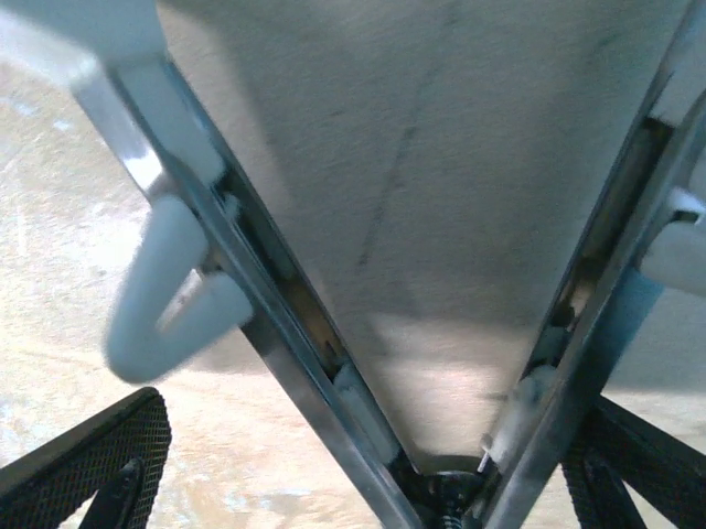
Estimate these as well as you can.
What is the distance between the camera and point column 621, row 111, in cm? 7.5cm.
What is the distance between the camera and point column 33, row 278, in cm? 10.0cm.
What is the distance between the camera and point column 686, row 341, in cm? 9.3cm.
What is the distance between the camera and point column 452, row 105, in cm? 7.7cm.
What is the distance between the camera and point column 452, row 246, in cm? 8.8cm.
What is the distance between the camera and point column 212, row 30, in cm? 7.5cm.
